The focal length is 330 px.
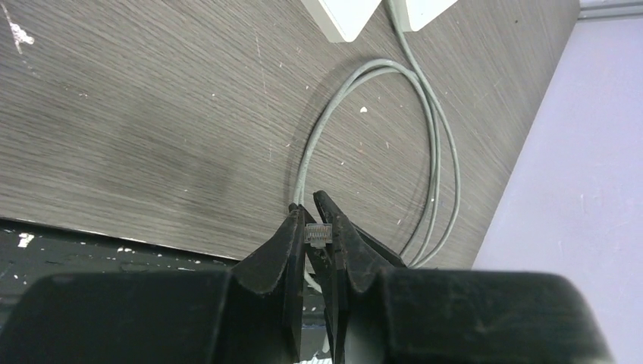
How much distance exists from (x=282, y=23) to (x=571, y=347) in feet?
0.943

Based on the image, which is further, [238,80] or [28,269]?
[238,80]

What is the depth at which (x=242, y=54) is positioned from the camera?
0.836 ft

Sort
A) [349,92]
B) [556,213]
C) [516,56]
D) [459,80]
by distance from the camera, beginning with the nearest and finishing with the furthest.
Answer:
[349,92], [459,80], [516,56], [556,213]

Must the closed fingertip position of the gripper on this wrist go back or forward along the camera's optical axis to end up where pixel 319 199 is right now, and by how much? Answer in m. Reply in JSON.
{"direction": "forward", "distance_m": 0.021}

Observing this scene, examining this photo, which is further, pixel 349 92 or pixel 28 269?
pixel 349 92

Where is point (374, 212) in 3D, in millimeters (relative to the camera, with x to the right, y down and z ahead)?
(70, 37, 424)

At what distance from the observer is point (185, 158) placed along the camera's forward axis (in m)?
0.247

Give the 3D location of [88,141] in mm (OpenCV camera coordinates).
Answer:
(-147, -27, 205)

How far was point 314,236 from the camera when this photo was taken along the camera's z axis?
14.2 centimetres

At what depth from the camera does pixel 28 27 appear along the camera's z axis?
0.175m

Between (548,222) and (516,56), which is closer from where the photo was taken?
(516,56)

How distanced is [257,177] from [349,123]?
0.121 meters

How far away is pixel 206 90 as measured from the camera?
0.801ft

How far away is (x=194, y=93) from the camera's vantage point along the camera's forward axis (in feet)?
0.785

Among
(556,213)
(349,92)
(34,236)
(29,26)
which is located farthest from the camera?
(556,213)

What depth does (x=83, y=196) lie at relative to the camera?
0.692 feet

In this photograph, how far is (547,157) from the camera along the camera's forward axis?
0.713 meters

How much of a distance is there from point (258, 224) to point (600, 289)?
0.657 m

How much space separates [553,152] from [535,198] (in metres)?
0.108

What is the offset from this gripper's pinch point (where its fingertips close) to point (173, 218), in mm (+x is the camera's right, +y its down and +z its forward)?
(-112, 8, 104)

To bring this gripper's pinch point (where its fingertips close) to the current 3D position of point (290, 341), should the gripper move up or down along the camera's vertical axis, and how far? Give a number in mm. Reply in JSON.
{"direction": "down", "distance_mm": 24}

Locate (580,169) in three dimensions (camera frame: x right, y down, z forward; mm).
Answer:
(535, -31, 667)

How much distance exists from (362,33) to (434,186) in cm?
26.5

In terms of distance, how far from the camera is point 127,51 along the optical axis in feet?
0.675

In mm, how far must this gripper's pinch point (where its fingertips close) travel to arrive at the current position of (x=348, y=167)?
224

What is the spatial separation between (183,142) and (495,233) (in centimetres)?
70.4
